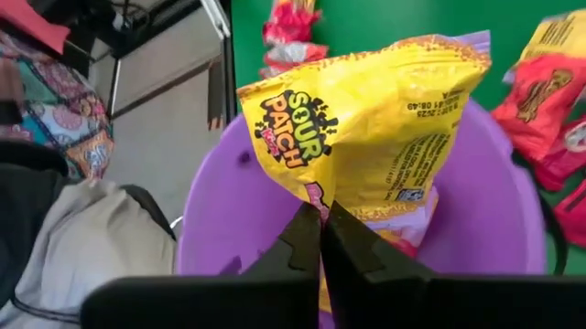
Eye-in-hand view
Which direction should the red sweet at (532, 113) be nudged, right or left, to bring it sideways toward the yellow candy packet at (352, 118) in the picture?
Left.
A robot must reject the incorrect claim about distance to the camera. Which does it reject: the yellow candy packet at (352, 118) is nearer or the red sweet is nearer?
The red sweet is nearer.
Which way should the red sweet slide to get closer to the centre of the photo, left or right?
Left.
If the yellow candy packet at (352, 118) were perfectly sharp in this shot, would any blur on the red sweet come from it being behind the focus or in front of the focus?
Behind the focus.
